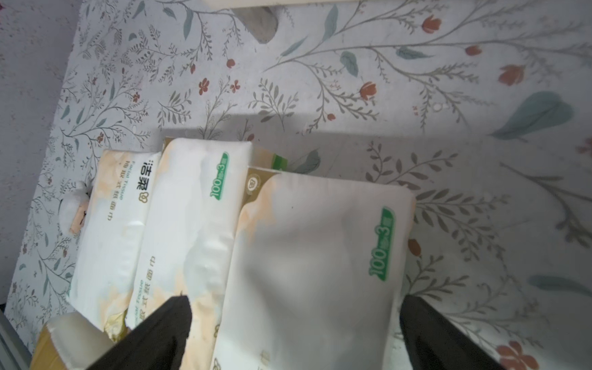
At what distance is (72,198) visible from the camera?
0.303 m

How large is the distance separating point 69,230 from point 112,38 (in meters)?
0.281

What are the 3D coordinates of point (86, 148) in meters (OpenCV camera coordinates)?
(-0.329, -0.053, 0.353)

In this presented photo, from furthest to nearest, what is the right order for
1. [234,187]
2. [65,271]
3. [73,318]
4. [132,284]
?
[65,271] > [73,318] > [132,284] > [234,187]

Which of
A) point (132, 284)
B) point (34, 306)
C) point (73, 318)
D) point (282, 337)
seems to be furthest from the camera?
point (34, 306)

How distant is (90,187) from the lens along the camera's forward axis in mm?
332

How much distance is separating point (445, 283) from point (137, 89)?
0.390 meters

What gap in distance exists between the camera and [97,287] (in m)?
0.182

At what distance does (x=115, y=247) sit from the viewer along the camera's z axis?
18.1cm

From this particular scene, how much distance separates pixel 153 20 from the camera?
31.0 centimetres

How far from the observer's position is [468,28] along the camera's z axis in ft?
0.462

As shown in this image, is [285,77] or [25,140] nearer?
[285,77]

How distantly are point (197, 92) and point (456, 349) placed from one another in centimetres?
27.8

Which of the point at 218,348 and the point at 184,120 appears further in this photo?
the point at 184,120

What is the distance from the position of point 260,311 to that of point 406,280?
0.089m

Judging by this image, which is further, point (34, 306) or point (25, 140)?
point (25, 140)

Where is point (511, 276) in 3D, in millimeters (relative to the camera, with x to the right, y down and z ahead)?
(112, 44, 119)

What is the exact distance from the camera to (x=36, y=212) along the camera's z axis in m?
0.407

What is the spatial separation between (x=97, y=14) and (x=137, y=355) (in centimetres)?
56.4

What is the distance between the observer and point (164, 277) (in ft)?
0.484

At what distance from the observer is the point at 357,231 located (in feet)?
0.333

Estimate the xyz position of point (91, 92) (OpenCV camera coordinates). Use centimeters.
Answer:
(-33.7, -14.3, 37.0)

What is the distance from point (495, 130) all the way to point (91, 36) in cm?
59.3
